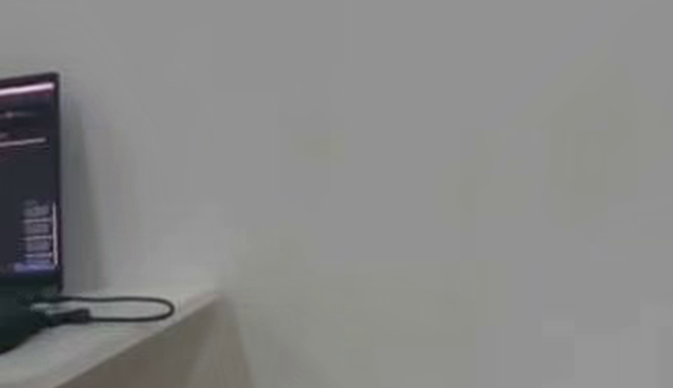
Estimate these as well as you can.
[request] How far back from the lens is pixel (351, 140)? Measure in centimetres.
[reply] 73.5 centimetres
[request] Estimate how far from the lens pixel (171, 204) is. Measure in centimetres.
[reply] 78.7 centimetres
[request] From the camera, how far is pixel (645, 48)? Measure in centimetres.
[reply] 66.7 centimetres
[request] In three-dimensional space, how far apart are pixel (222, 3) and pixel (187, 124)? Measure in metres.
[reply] 0.139 metres
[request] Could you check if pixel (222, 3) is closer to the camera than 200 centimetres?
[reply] Yes
